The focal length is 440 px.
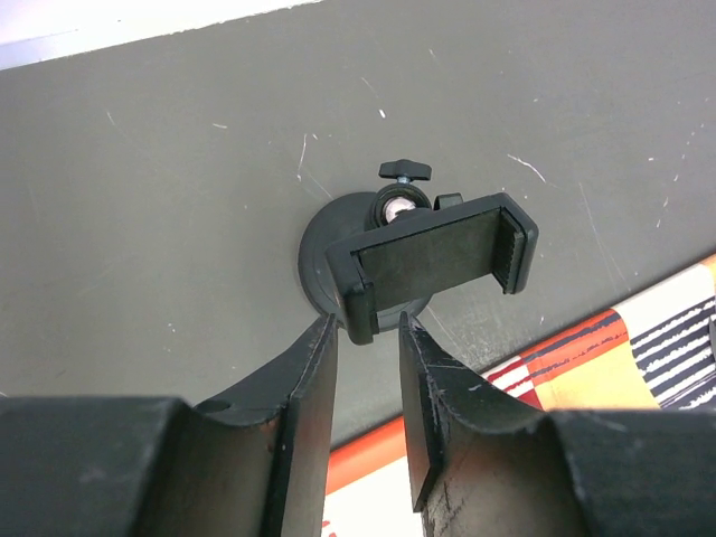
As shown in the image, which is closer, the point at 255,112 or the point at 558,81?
the point at 255,112

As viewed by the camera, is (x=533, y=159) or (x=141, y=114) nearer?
(x=141, y=114)

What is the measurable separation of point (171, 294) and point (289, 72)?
21.0 cm

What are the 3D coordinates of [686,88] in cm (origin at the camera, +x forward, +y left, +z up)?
(41.4, -30.9, 17.3)

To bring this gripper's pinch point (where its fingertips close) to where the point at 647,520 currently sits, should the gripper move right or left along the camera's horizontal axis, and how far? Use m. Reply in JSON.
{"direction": "right", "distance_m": 0.018}

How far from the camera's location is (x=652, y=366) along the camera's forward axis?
1.186 ft

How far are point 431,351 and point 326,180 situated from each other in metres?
0.275

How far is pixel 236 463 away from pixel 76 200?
0.363 m

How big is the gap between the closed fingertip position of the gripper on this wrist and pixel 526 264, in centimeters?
6.3

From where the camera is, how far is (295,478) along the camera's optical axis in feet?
0.232

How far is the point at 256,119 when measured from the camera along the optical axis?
0.363 meters

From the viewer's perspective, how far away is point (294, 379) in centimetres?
8.9

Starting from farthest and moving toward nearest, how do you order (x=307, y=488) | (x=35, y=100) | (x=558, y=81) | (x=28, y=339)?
(x=558, y=81), (x=35, y=100), (x=28, y=339), (x=307, y=488)

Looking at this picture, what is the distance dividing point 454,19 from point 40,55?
1.165 feet

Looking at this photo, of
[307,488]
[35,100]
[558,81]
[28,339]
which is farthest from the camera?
[558,81]

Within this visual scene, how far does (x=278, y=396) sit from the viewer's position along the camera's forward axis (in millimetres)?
80

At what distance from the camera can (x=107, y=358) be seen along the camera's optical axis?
32.2 cm

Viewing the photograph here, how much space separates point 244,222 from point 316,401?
0.278 metres

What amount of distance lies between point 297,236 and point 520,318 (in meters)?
0.195

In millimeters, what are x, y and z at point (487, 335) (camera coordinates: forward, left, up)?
(355, -100, -54)

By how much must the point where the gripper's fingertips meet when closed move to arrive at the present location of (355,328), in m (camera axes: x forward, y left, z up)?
(0.005, 0.004, -0.002)

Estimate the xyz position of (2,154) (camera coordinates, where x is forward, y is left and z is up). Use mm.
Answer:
(336, 281, 89)

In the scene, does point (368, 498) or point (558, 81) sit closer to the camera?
point (368, 498)

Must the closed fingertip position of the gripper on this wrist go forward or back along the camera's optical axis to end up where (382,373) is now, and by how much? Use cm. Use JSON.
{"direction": "forward", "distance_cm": 19.2}

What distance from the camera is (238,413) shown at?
0.226ft

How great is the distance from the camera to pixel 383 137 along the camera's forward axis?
0.372 meters

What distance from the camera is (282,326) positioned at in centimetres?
33.9
